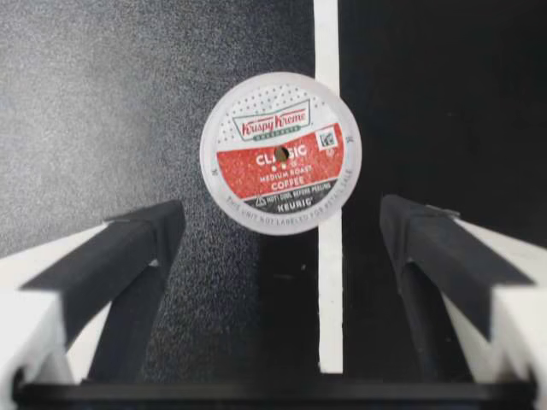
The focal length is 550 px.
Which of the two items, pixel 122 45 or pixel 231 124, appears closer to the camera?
pixel 231 124

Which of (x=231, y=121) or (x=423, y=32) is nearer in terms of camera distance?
(x=231, y=121)

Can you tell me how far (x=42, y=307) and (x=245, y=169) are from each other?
108 millimetres

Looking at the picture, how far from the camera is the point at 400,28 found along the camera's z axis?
0.668 feet

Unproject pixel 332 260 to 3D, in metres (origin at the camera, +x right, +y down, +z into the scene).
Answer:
(0.023, 0.017, 0.202)

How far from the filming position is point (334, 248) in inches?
7.95

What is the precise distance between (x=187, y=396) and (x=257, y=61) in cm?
16.5

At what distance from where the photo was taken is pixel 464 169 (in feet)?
0.661

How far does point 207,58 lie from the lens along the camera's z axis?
20.7cm

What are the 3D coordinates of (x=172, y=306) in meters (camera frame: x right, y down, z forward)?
(-0.037, 0.035, 0.207)

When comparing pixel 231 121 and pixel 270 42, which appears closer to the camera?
pixel 231 121

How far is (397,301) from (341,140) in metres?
0.070

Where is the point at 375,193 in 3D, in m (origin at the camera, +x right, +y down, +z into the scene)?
(0.039, -0.007, 0.203)

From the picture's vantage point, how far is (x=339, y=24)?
0.205 meters

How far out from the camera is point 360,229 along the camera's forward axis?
8.00 inches

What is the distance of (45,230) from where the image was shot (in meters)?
0.210

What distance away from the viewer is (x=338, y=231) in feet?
0.663

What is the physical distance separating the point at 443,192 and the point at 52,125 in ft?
0.495

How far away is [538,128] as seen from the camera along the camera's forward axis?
201 mm

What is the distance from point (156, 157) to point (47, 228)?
0.051 m
